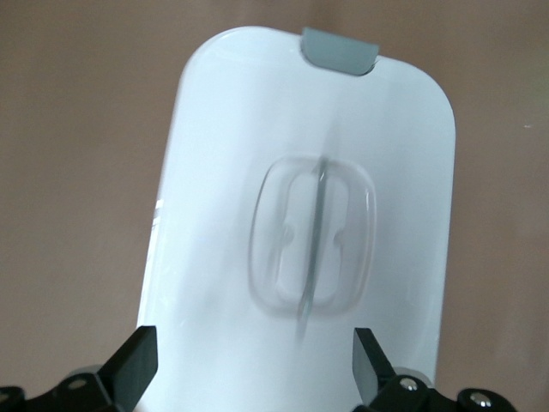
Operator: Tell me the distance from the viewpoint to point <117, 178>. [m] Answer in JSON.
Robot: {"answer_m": 0.373}
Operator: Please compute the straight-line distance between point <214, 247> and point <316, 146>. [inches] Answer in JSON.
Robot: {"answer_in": 4.9}
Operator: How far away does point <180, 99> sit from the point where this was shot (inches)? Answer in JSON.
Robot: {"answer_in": 10.8}
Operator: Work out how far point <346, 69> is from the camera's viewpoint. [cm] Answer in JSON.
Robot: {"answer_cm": 29.6}
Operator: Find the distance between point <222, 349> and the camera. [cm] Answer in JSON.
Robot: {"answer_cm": 26.7}
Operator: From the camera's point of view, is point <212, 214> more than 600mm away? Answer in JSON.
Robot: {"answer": false}
